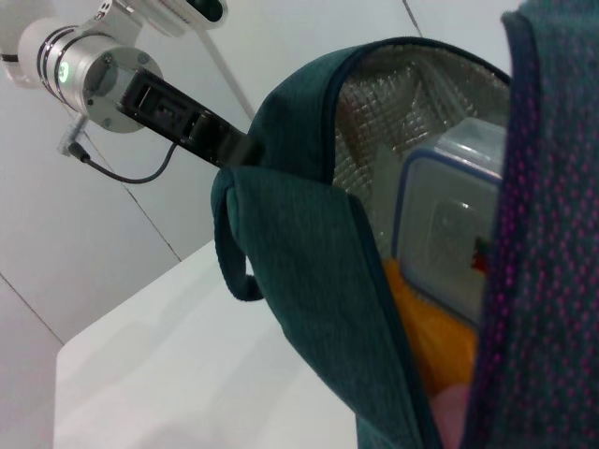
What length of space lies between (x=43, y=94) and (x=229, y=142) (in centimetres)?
124.9

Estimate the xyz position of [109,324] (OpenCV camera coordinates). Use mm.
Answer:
(-246, 121, 712)

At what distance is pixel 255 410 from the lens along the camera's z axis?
0.413 meters

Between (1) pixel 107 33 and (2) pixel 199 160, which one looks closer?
(1) pixel 107 33

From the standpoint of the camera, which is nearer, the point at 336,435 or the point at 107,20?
the point at 336,435

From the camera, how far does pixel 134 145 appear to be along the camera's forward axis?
4.828 feet

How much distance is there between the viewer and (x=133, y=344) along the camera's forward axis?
620mm

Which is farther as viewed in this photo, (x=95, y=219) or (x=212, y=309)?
(x=95, y=219)

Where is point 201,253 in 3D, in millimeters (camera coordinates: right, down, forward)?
(-141, 36, 767)

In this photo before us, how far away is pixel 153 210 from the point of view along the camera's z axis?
152.0cm

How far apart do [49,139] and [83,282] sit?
37.6 cm

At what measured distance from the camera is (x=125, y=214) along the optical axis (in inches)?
59.10

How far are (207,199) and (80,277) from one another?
38.6 centimetres

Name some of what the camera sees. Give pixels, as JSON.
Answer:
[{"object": "lunch box", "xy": [449, 225]}, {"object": "banana", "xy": [426, 341]}]

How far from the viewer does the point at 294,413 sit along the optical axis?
1.276ft

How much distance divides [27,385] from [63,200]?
0.510 m

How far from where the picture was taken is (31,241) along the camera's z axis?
4.743 feet

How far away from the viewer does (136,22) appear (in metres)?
0.473
